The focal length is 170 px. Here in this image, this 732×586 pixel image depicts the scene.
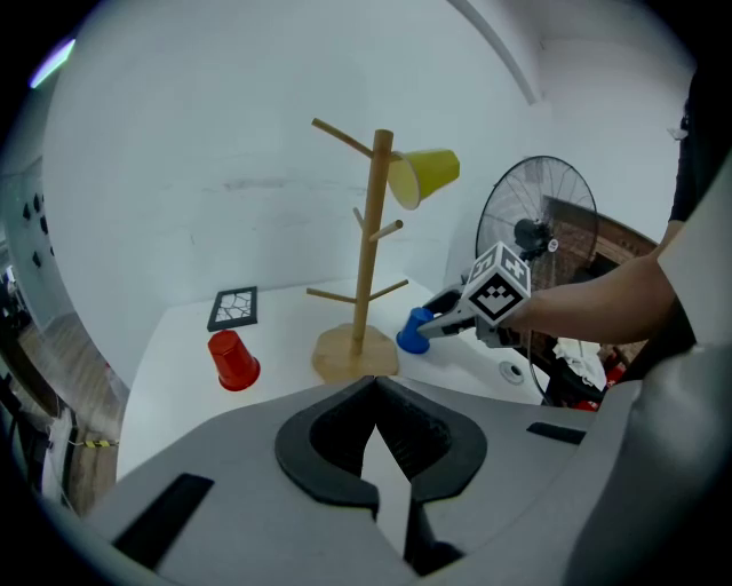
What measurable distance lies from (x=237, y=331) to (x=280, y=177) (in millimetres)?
371

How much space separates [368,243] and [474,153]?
2.784ft

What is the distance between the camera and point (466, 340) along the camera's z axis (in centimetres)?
38.5

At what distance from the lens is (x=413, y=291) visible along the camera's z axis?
0.577 meters

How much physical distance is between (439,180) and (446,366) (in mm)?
321

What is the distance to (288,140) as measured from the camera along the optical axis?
0.310 meters

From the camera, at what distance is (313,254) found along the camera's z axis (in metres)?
0.492

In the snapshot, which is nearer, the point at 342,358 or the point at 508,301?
the point at 508,301

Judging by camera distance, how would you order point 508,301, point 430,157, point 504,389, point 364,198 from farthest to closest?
point 364,198, point 504,389, point 508,301, point 430,157

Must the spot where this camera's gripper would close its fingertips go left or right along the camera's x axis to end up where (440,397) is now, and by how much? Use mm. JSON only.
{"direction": "right", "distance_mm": 27}

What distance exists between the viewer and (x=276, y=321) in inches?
14.26

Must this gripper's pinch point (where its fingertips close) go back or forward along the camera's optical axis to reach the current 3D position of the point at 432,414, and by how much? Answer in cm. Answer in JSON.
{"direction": "back", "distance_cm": 4.9}

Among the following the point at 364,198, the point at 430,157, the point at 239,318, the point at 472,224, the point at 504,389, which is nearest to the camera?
the point at 430,157

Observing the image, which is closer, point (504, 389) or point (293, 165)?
point (504, 389)

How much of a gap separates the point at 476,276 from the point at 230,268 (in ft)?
1.782

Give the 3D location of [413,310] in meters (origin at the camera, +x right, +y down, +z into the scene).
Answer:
(0.087, 0.035, 0.334)

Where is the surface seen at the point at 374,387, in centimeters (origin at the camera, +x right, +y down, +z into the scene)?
(0.3, 5.8, 9.9)

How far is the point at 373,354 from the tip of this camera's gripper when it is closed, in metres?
0.211

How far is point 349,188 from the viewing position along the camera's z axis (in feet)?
1.461

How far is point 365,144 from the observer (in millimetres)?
399

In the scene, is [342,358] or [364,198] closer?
[342,358]

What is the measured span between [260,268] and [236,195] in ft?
0.653

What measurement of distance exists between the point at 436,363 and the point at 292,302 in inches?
14.64

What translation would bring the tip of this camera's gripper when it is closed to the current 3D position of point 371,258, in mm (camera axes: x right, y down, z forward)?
(-6, -98, 108)

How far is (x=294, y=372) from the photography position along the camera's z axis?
0.263m

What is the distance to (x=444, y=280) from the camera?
92.3 centimetres

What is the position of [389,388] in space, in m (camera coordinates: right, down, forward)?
(0.011, 0.055, 0.091)
